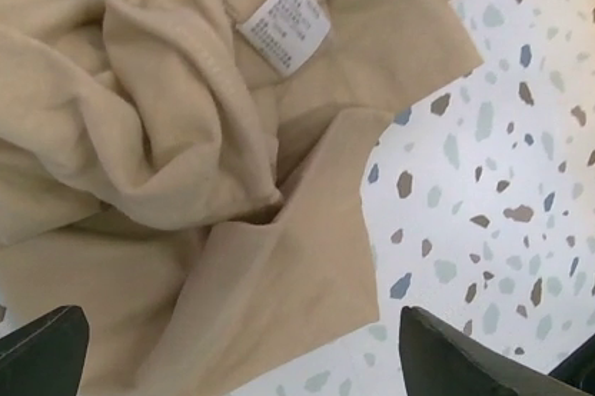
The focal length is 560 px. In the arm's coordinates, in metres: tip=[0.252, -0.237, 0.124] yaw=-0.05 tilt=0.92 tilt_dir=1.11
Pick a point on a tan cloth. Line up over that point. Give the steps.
Tan cloth: pixel (136, 172)
Going straight down, the gripper lands at: (142, 278)
Error right in the picture ≈ -0.018 m
Error up in the picture ≈ 0.040 m
Picture right, in the arm's axes = (cos(yaw), sin(yaw)) = (cos(-0.05), sin(-0.05)) = (0.999, -0.050)
Picture up, in the arm's axes = (-sin(yaw), cos(yaw)) = (0.050, 0.999)
Move = error right × picture right + error up × picture up = -0.018 × (0.999, -0.050) + 0.040 × (0.050, 0.999) = (-0.016, 0.041) m
New position = tip + move = (0.252, -0.237) + (-0.016, 0.041) = (0.236, -0.196) m
Length of the move = √((-0.016)² + 0.041²) = 0.044 m
Lined up to begin with (within 0.02 m)? 0.044 ≥ 0.02, so no
